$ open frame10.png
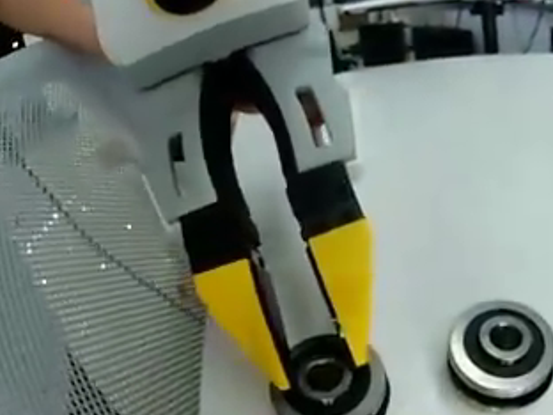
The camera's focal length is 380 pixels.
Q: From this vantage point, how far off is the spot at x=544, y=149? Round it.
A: Approx. 24 centimeters
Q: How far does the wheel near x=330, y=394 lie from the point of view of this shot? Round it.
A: Approx. 11 centimeters
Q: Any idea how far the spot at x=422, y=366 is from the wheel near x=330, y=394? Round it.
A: Approx. 4 centimeters
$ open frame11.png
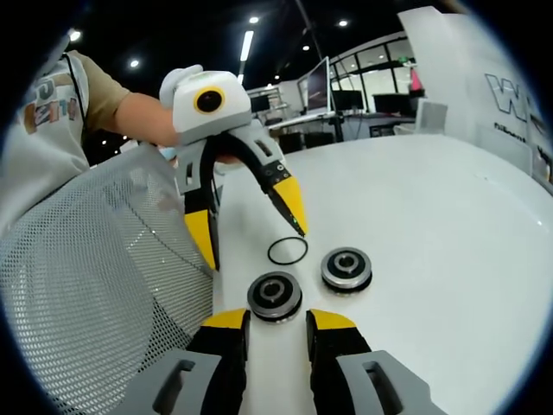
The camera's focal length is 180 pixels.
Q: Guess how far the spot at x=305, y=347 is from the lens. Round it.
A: Approx. 10 centimeters
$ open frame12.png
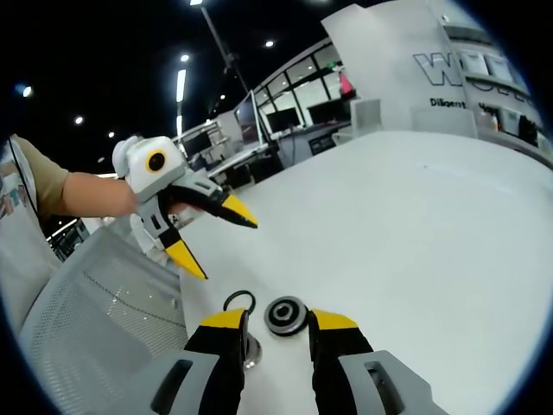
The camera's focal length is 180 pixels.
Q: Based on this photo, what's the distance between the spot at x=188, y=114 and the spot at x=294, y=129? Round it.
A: Approx. 282 centimeters
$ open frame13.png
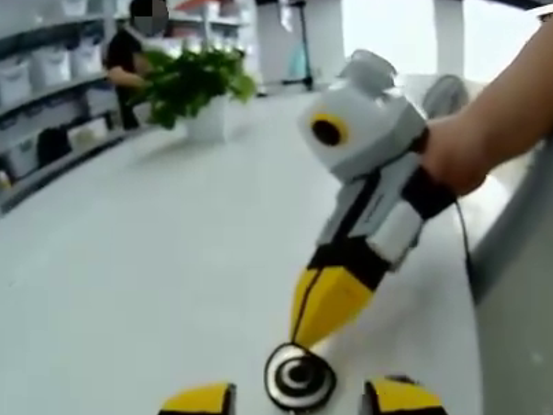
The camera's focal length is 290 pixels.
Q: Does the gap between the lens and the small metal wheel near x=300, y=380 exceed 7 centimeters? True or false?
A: True
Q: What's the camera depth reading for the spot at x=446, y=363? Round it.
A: Approx. 16 centimeters
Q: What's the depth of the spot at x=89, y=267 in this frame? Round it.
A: Approx. 32 centimeters
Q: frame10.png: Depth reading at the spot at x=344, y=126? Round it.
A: Approx. 13 centimeters
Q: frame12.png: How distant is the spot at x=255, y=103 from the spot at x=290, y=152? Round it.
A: Approx. 159 centimeters
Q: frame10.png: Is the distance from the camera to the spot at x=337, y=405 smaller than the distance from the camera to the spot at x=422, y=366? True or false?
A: True
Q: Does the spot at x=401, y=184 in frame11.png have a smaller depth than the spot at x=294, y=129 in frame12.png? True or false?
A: True
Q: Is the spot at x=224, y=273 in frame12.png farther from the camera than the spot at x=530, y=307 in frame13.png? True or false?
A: True
